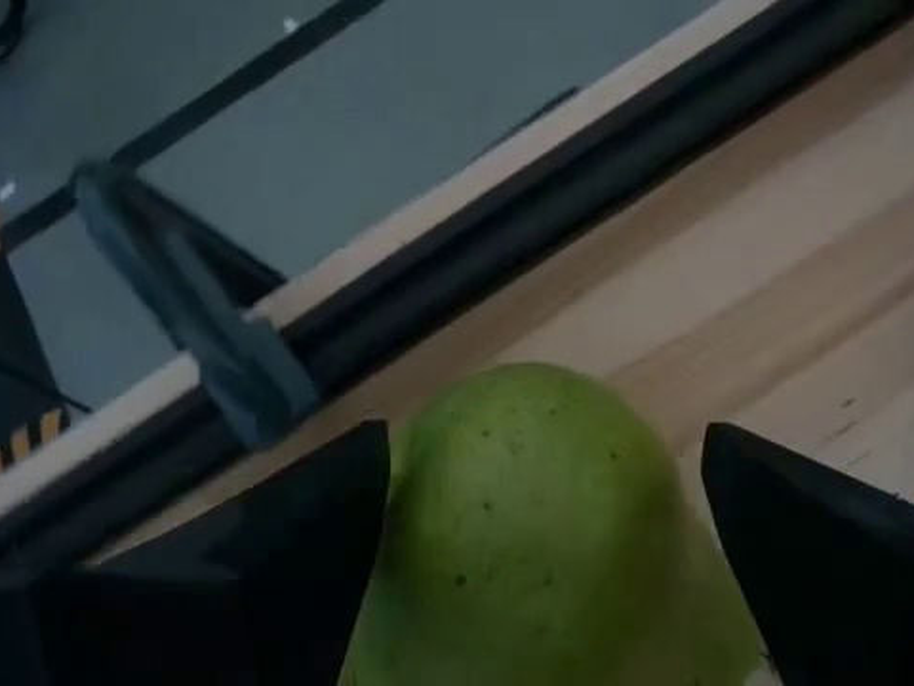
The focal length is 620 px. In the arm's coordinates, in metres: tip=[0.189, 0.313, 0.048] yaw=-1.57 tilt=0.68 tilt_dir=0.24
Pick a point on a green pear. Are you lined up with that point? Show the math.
Green pear: pixel (526, 515)
Going straight down, the gripper lands at: (558, 457)
Gap right in the picture ≈ -0.004 m
Gap up in the picture ≈ -0.010 m
Picture right, in the arm's axes = (cos(yaw), sin(yaw)) = (cos(-1.57), sin(-1.57)) = (0.001, -1.000)
Picture up, in the arm's axes = (-sin(yaw), cos(yaw)) = (1.000, 0.001)
Move = gap right × picture right + gap up × picture up = -0.004 × (0.001, -1.000) + (-0.010) × (1.000, 0.001) = (-0.010, 0.004) m
Target = tip + move = (0.189, 0.313) + (-0.010, 0.004) = (0.179, 0.317) m
Length of the move = √((-0.010)² + 0.004²) = 0.011 m
Lined up (within 0.02 m)? 0.011 < 0.02, so yes
